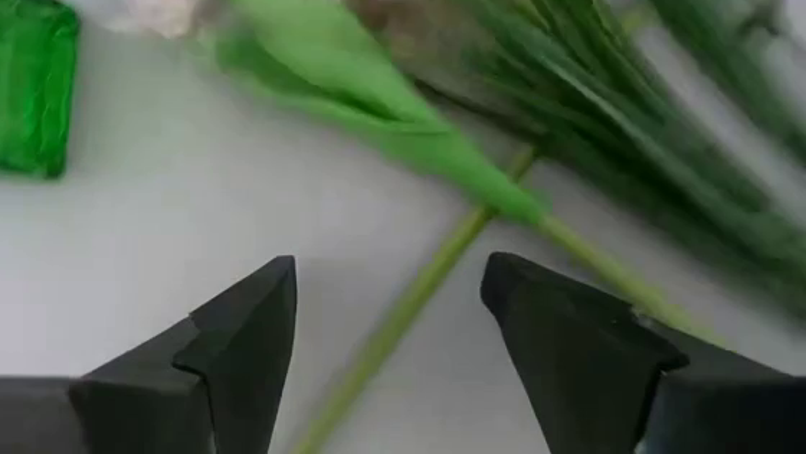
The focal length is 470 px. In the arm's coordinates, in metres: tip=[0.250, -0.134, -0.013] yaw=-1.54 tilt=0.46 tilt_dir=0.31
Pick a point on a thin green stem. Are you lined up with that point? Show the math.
Thin green stem: pixel (392, 332)
Where the gripper would land: (392, 280)
Gap right in the picture ~ 0.001 m
Gap up in the picture ~ -0.012 m
Picture right, in the arm's axes = (cos(yaw), sin(yaw)) = (cos(-1.54), sin(-1.54)) = (0.031, -1.000)
Picture up, in the arm's axes = (-sin(yaw), cos(yaw)) = (1.000, 0.031)
Move = gap right * picture right + gap up * picture up = 0.001 * (0.031, -1.000) + (-0.012) * (1.000, 0.031) = (-0.012, -0.001) m
Target = tip + move = (0.250, -0.134) + (-0.012, -0.001) = (0.238, -0.135) m
Distance to move = sqrt((-0.012)**2 + (-0.001)**2) = 0.012 m
Lined up (within 0.02 m)? 0.012 < 0.02, so yes
